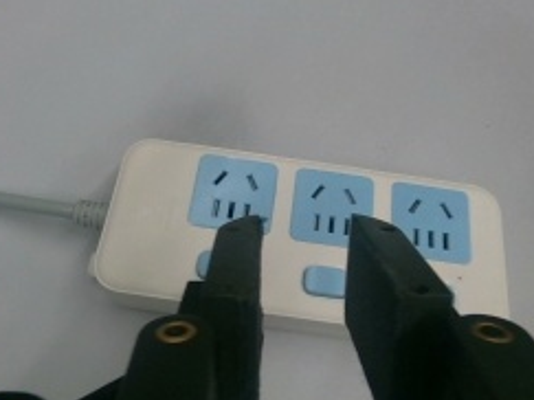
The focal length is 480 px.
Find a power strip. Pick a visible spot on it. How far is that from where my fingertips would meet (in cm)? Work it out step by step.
Where the fingertips would meet: pixel (302, 256), depth ≈ 11.4 cm
Power strip: pixel (187, 185), depth ≈ 20.2 cm
Forward = object depth - fingertip depth = 20.2 - 11.4 = 8.8 cm
Right of the fingertips ≈ -4.1 cm
Down from the fingertips ≈ -2.4 cm
Distance = √(forward² + right² + down²) = √(8.8² + (-4.1)² + (-2.4)²) = 10.0 cm
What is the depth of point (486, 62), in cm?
27.7
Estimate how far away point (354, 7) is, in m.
0.287
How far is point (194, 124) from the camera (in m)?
0.249
